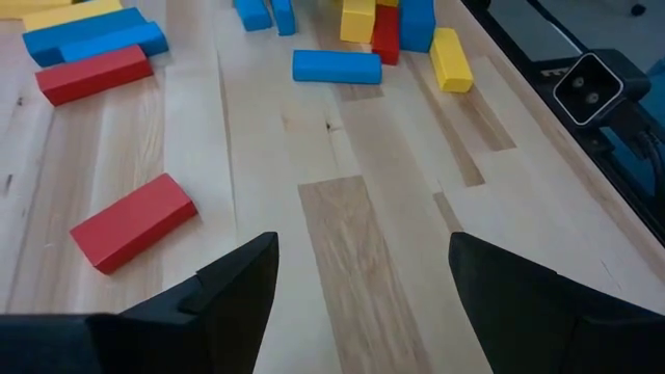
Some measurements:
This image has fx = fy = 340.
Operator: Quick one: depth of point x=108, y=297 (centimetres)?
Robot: 18.2 cm
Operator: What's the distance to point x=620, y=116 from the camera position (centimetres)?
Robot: 24.5 cm
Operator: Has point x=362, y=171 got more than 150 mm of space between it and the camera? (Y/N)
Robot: Y
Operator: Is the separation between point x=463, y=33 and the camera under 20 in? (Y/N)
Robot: Y
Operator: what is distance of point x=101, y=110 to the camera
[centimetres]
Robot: 25.3 cm
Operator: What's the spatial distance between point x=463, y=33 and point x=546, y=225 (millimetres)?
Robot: 220 mm
